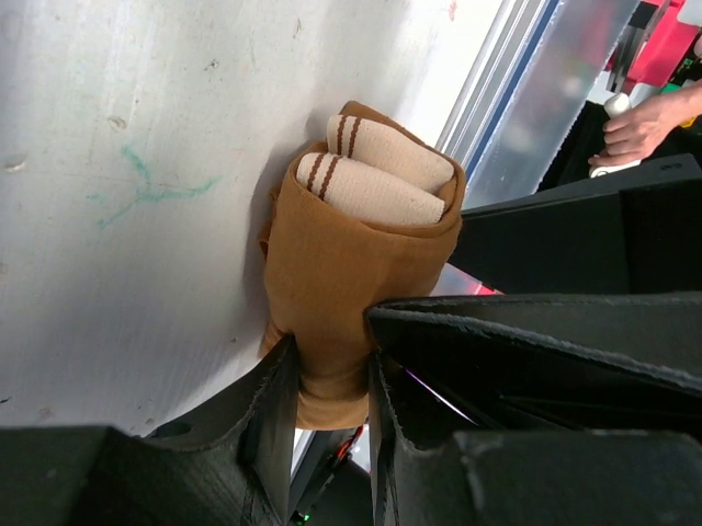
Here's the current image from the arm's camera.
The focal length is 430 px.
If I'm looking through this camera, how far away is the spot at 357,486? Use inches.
~12 inches.
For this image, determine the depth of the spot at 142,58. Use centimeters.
~7 centimeters.
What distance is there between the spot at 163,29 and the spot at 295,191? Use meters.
~0.04 meters.
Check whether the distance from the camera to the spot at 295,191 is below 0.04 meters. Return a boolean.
False
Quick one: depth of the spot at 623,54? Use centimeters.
~73 centimeters.
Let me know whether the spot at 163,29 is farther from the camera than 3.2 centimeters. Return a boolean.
True
